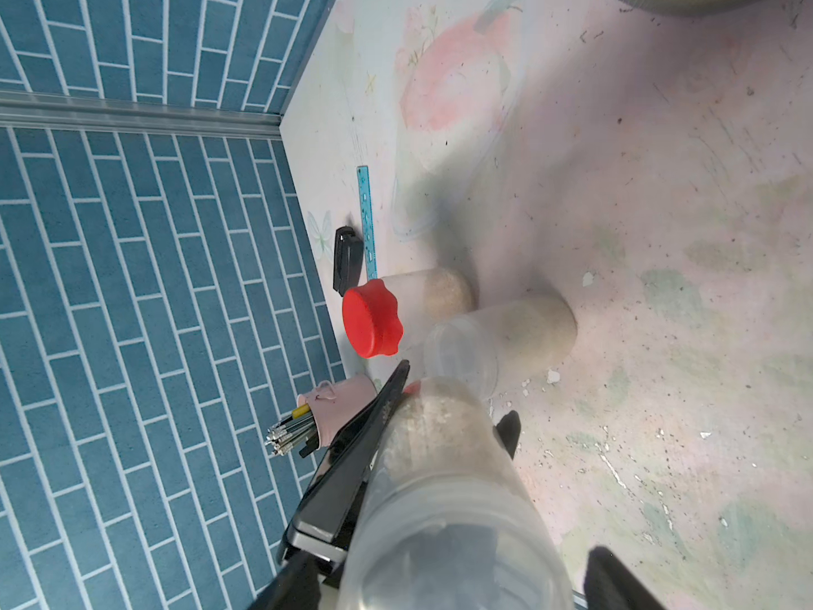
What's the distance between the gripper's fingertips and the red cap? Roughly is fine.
approx. 28 cm
